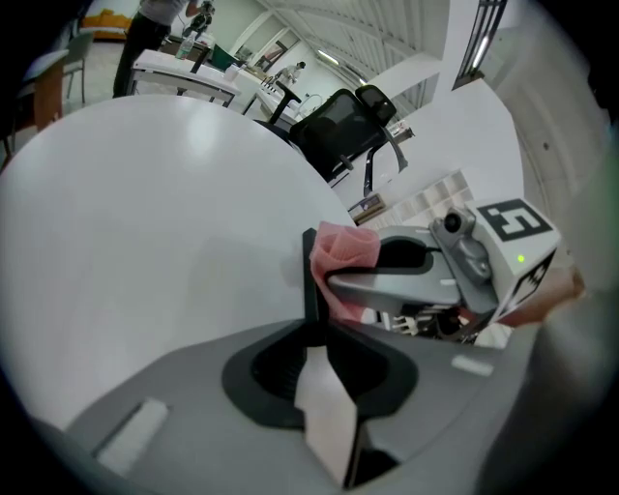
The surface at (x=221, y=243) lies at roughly 9.3 centimetres from the camera.
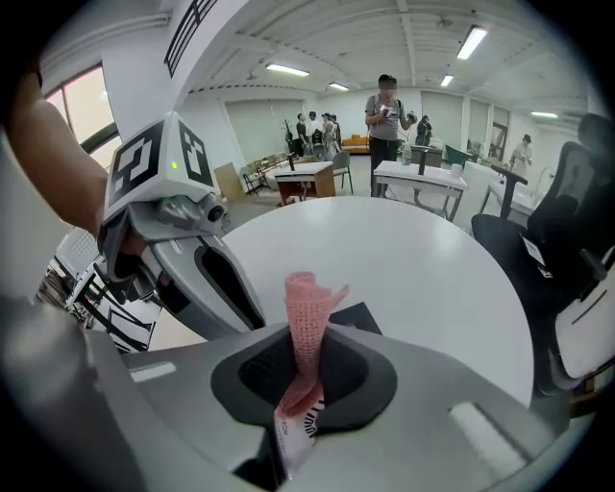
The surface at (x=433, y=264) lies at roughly 14.2 centimetres from the camera.
